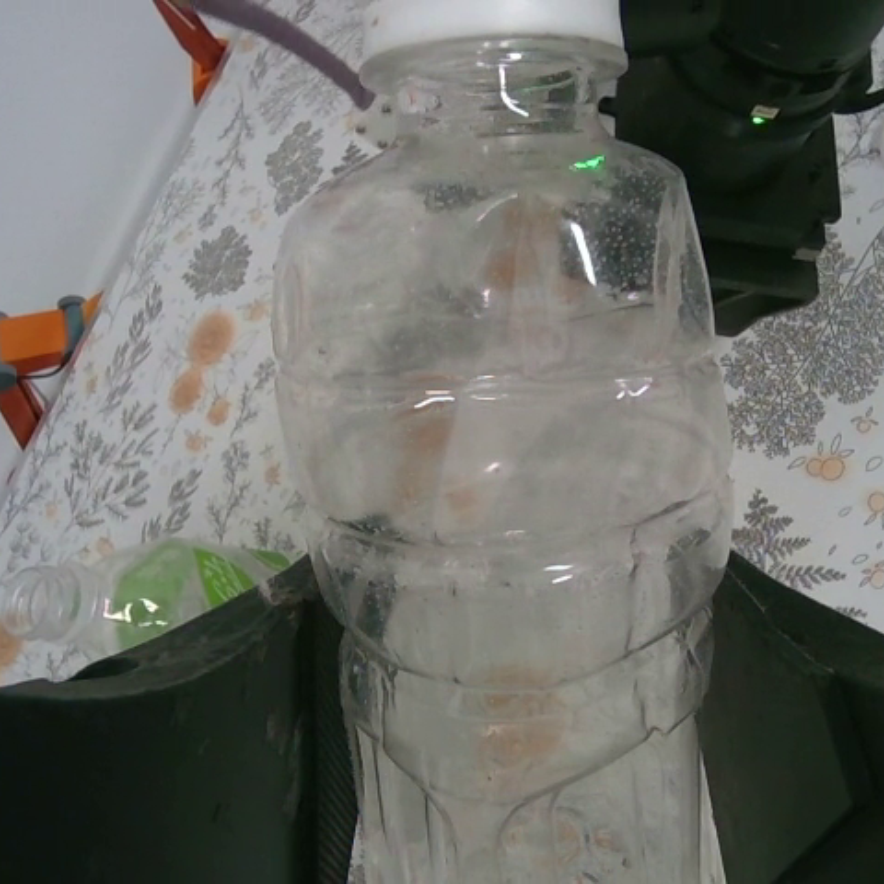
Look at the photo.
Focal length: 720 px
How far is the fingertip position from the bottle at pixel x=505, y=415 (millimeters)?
80 millimetres
